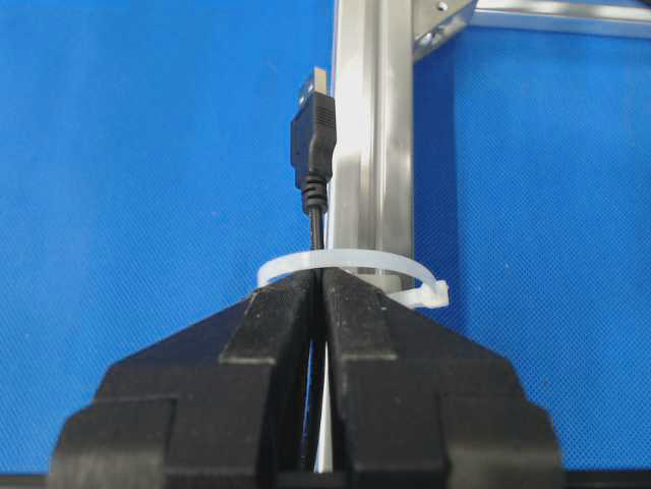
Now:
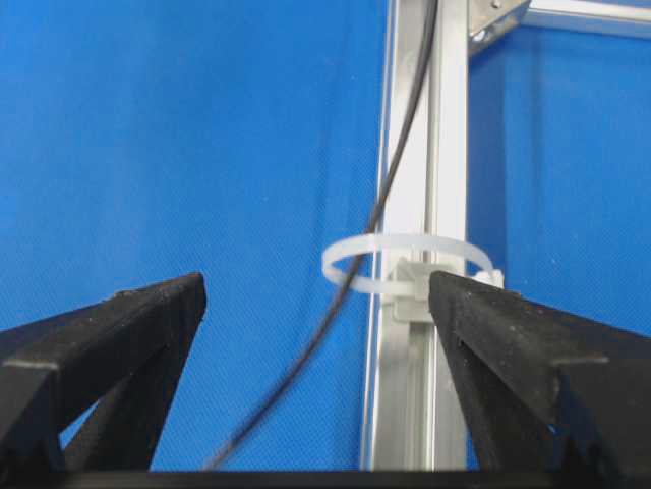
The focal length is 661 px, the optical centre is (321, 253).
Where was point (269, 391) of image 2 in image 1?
hidden
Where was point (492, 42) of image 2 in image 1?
[441, 44]
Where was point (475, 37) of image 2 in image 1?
[421, 40]
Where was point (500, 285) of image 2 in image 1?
[446, 298]
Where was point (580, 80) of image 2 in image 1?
[531, 80]
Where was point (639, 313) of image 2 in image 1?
[595, 316]
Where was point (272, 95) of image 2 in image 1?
[217, 106]
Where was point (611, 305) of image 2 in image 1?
[567, 308]
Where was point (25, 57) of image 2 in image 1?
out of view
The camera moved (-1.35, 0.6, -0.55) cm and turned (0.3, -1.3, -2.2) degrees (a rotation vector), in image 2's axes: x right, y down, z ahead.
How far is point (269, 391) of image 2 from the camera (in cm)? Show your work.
Same point in image 1: hidden, so can't triangulate
Depth: about 23.0 cm
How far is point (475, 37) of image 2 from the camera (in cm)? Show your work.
Same point in image 1: (421, 40)
Lens distortion: small
Corrected for the turn = (421, 40) rotated by (-0.3, 1.3, 2.2) degrees = (444, 47)
Shift in x = 444 - 475 = -31 px
Pixels from centre = 444 - 321 = 123 px
Depth = (focal length * move right - pixels from centre * move ahead) / shift = (661 * (-1.35) - 123 * (-0.55)) / (-31) = (-892.35 - (-67.65)) / (-31) = -824.7 / (-31) = 26.6 cm
